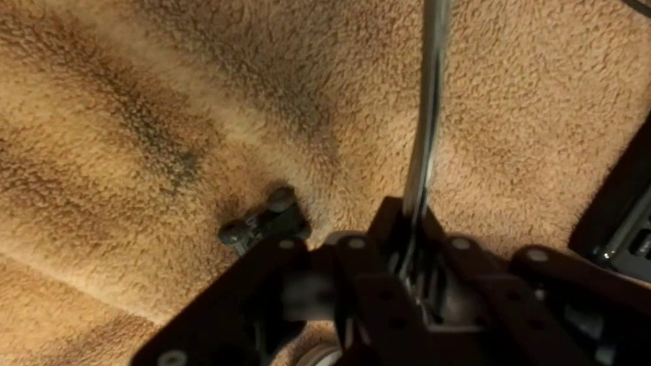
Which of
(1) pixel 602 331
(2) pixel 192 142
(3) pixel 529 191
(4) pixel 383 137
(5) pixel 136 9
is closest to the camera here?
(1) pixel 602 331

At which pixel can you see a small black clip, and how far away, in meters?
(277, 215), 0.213 meters

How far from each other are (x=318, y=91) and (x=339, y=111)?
1.4cm

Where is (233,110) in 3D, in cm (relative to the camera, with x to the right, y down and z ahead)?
(-3.9, -3.1, 19.5)

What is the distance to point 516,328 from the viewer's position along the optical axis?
0.089 m

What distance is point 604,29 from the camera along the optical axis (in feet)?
0.729

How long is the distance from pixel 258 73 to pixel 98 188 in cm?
8.2

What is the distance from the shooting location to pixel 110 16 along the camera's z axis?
17.2 centimetres

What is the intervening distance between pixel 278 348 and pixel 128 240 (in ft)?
0.392

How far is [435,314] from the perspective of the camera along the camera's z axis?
0.435ft

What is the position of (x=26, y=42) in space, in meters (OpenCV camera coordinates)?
(-0.111, -0.052, 0.166)

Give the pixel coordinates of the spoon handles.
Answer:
(435,56)

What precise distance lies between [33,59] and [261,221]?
11.1 cm

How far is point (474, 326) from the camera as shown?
102 millimetres

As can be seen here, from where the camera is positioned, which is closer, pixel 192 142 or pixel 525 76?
pixel 192 142

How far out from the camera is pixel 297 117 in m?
0.202

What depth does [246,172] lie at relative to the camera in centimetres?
20.9

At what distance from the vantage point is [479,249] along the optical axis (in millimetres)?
128

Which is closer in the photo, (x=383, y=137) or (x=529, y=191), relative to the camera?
(x=383, y=137)
